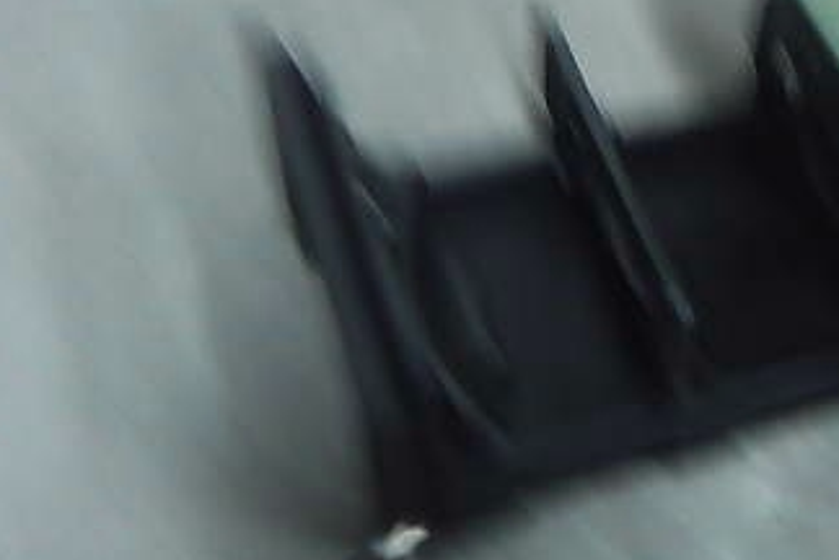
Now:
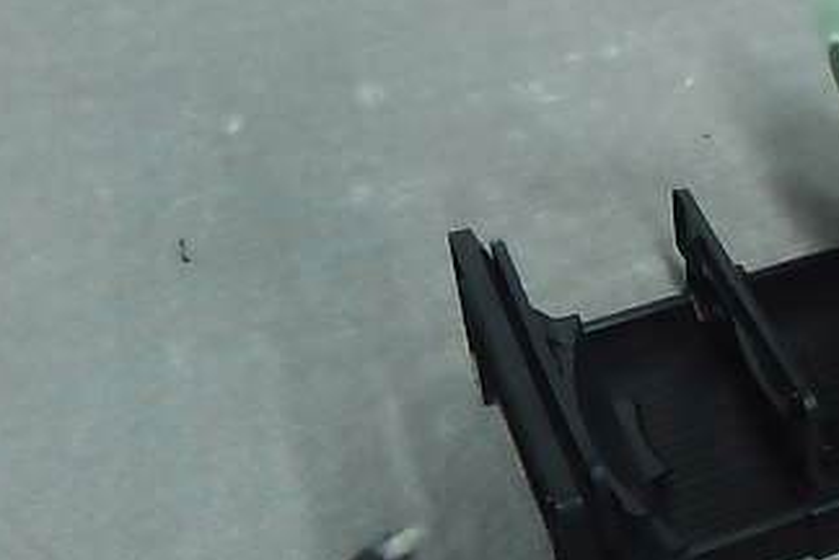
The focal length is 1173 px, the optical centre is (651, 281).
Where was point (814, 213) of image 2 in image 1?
[699, 75]
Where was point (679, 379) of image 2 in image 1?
[530, 257]
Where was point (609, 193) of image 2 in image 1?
[465, 26]
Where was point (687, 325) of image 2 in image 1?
[544, 194]
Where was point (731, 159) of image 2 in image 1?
[610, 1]
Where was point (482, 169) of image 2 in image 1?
out of view
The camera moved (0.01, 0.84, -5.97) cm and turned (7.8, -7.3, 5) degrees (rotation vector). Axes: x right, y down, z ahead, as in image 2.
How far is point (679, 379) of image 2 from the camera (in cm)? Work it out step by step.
Same point in image 1: (530, 257)
Lens distortion: small
Corrected for the turn = (530, 257) rotated by (-7.8, 7.3, -5) degrees = (685, 421)
Parallax in y = 421 − 379 = 42 px
Pixels from centre = 421 − 281 = 140 px
Depth = (focal length × move down − pixels from centre × move ahead) / parallax = (1173 × 0.84 − 140 × (-5.97)) / 42 = (985.32 − (-835.8)) / 42 = 1821.12 / 42 = 43.4 cm
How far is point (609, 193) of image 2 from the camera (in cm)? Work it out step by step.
Same point in image 1: (465, 26)
Lens distortion: small
Corrected for the turn = (465, 26) rotated by (-7.8, 7.3, -5) degrees = (604, 202)
Parallax in y = 202 − 193 = 9 px, too small to triangulate
Estimated depth ≈ 51.9 cm
